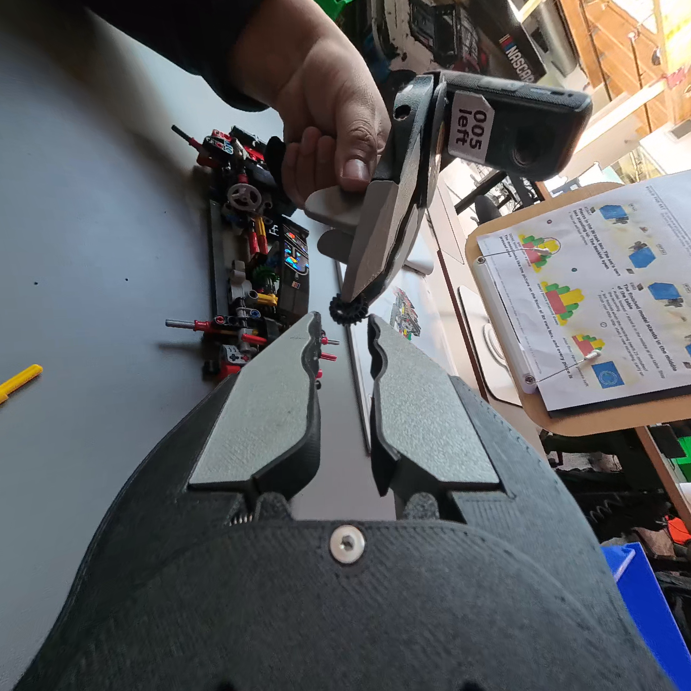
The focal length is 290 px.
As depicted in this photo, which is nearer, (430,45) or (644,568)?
(644,568)

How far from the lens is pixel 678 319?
354 millimetres

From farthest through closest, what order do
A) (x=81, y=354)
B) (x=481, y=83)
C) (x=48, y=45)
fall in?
(x=48, y=45)
(x=481, y=83)
(x=81, y=354)

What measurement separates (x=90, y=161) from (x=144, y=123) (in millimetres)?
71

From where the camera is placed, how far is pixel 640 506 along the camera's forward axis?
4.182 feet

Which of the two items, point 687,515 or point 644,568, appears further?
point 687,515

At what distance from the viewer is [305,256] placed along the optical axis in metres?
0.224

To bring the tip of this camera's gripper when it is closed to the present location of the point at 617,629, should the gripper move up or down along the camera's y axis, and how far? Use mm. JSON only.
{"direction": "down", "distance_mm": 57}

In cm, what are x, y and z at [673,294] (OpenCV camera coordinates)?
(41.1, -6.4, 36.3)

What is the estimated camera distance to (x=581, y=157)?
4.776 meters

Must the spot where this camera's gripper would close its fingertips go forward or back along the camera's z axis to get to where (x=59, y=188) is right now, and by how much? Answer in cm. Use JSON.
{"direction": "forward", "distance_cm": 2.6}

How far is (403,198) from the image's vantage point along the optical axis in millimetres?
158

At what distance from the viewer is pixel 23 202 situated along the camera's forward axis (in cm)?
16.4

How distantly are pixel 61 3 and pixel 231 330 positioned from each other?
30.7 cm

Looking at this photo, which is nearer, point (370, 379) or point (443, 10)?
point (370, 379)

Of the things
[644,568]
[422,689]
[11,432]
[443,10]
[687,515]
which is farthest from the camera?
[687,515]

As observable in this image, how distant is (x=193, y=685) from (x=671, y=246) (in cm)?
58.8

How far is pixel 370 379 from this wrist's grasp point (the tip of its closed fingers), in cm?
14.6

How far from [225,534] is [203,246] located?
0.749 feet

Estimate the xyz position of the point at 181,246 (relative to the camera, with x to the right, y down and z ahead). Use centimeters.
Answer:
(-12.2, -7.4, 21.7)

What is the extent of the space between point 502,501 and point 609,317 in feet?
1.481

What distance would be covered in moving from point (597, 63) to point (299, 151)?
25.760ft

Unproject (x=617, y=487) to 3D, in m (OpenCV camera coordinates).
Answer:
(1.373, 0.718, 1.462)

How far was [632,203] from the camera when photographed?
0.409 metres

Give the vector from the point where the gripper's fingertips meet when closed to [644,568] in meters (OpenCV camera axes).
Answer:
(0.308, 0.243, 0.146)

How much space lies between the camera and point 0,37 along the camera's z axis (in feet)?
0.628

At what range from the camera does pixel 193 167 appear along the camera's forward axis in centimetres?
25.3
